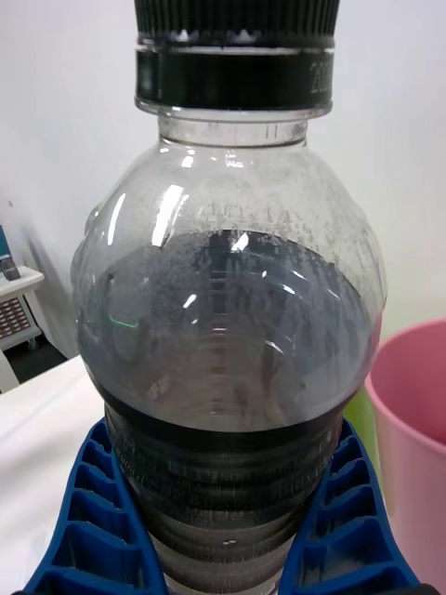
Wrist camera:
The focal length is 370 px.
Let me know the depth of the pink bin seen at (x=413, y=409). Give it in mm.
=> 323 mm from the camera.
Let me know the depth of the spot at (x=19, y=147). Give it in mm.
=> 1440 mm from the camera.
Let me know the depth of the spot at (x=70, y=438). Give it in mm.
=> 634 mm from the camera.
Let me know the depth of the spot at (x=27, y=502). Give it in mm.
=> 520 mm from the camera.
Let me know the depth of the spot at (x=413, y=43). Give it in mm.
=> 358 mm from the camera.
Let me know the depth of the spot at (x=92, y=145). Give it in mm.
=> 982 mm from the camera.
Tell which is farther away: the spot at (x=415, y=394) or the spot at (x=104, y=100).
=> I think the spot at (x=104, y=100).
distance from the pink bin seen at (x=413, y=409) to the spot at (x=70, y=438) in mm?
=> They're about 553 mm apart.
